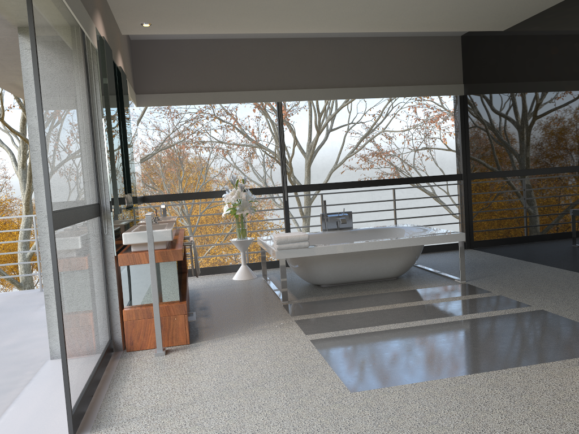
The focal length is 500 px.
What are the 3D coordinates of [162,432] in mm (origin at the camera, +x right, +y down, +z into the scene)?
(-603, 1046, 2383)

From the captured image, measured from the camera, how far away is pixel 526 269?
5.50 meters

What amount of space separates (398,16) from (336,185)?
2334 mm

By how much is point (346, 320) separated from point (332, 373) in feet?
3.56

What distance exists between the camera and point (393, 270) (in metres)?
5.31

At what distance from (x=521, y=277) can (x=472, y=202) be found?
80.8 inches

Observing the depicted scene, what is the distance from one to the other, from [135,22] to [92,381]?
3486mm

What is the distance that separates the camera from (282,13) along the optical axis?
491cm

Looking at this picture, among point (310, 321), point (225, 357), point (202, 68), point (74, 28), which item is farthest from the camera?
point (202, 68)

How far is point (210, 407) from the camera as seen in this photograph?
2.62 meters

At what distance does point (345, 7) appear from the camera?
15.9 ft

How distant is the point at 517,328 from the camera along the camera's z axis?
3.54 metres

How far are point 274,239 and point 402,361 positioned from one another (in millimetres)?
2123

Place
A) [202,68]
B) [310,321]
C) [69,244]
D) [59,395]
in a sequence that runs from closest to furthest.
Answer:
[59,395]
[69,244]
[310,321]
[202,68]

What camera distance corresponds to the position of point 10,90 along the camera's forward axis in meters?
5.38

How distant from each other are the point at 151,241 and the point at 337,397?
1.65 metres

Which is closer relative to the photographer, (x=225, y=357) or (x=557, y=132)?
(x=225, y=357)

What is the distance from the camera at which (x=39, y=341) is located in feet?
13.2

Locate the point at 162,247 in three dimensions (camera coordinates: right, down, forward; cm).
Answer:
(-93, 26, 369)

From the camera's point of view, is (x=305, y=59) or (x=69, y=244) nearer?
(x=69, y=244)

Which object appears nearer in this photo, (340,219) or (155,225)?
(155,225)

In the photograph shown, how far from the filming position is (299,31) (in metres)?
5.53

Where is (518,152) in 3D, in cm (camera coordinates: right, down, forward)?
(273, -71, 598)
